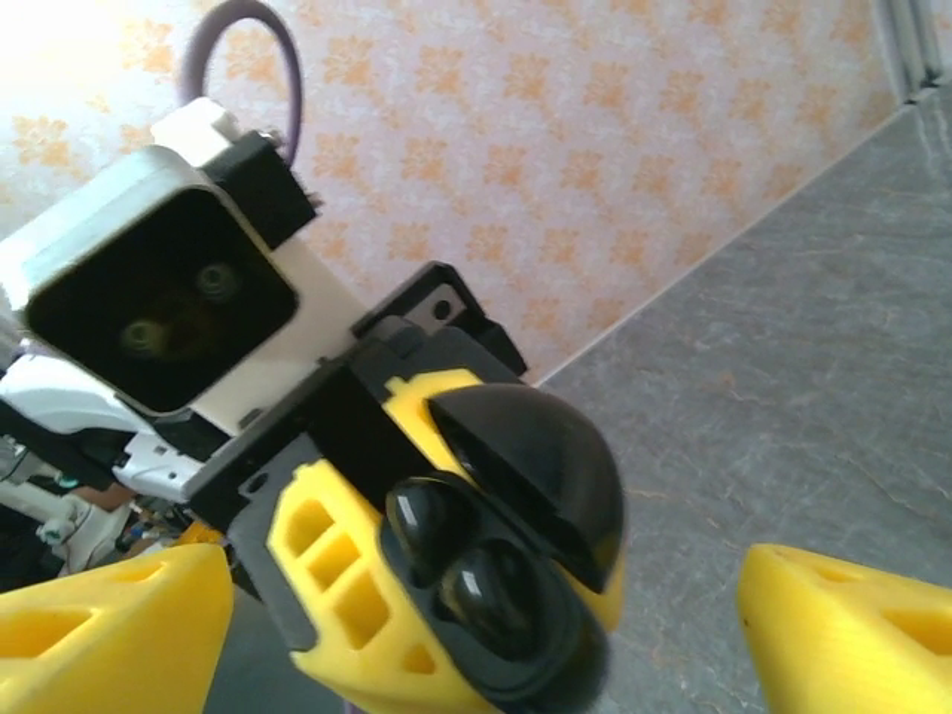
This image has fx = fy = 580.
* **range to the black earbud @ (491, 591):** 3.2 inches
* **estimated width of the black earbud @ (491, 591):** 0.6 inches
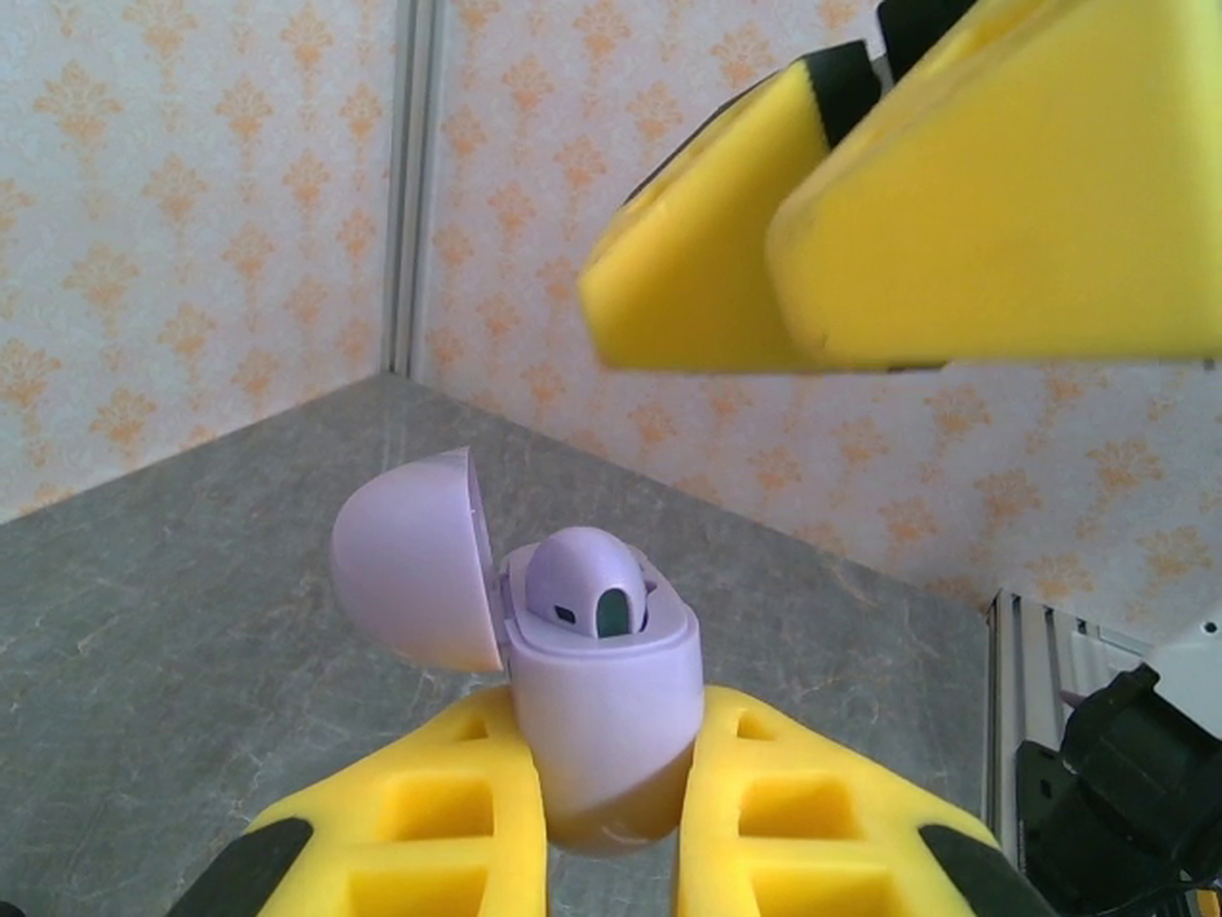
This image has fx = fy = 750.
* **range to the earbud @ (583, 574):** 3.0 inches
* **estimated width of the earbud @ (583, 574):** 0.5 inches
